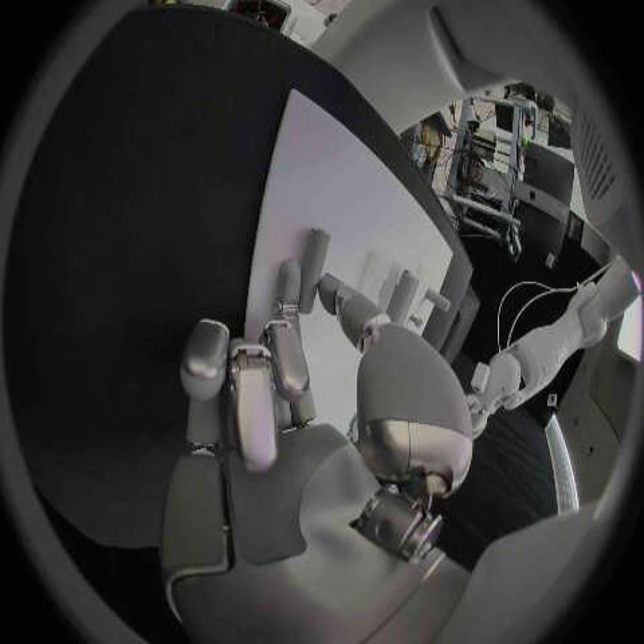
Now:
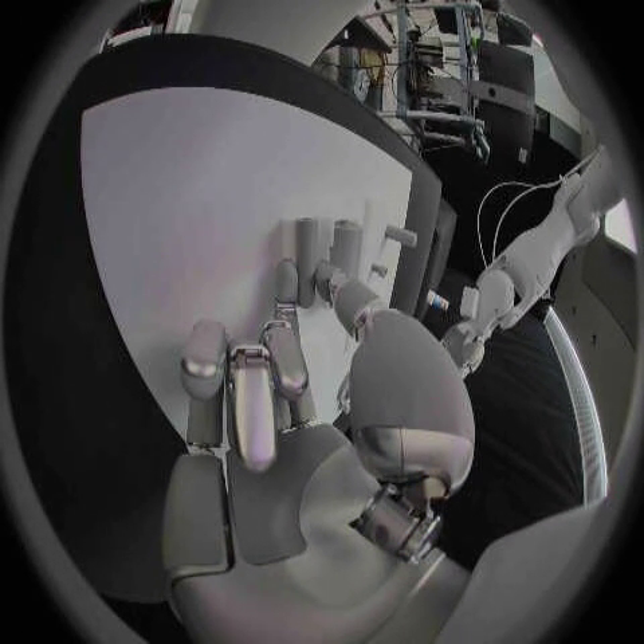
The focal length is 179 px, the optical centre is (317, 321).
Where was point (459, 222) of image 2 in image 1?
[481, 310]
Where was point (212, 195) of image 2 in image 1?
[346, 208]
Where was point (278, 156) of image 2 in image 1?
[383, 205]
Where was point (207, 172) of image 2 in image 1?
[348, 191]
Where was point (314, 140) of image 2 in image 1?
[403, 204]
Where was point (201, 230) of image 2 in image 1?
[333, 226]
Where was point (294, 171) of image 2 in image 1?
[388, 220]
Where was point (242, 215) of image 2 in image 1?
[356, 232]
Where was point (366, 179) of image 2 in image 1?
[424, 245]
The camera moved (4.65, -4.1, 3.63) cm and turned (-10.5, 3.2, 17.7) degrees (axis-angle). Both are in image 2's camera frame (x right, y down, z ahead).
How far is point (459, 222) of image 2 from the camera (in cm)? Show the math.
Same point in image 1: (481, 310)
Lens distortion: too large to triangulate
Depth ≈ 213.7 cm
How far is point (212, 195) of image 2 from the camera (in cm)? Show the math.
Same point in image 1: (346, 208)
Lens distortion: too large to triangulate
Depth ≈ 7.8 cm
